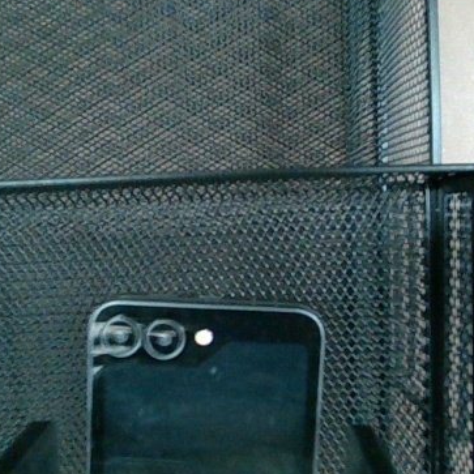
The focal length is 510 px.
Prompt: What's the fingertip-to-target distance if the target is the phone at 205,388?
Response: ~1.9 centimetres

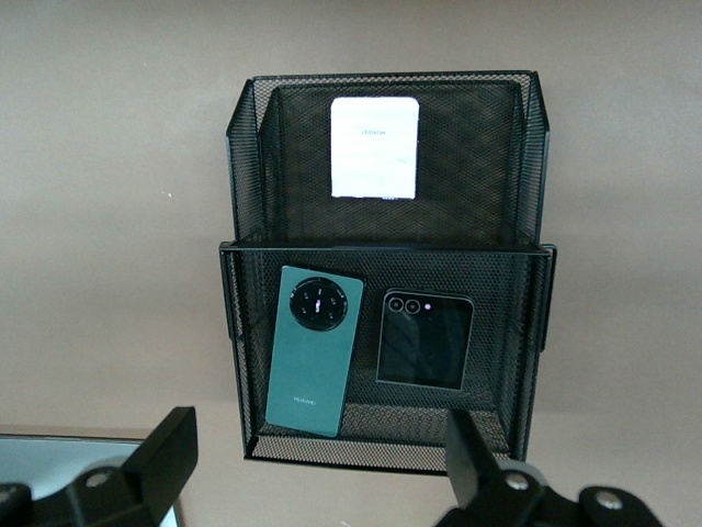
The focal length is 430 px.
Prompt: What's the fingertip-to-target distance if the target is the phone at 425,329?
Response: ~19.3 centimetres

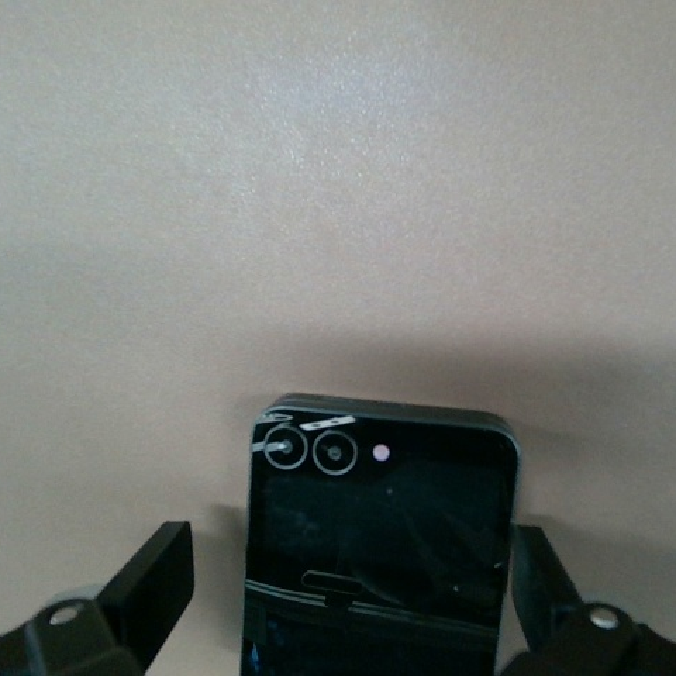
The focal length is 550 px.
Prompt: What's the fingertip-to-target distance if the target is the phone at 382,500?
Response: ~3.1 centimetres

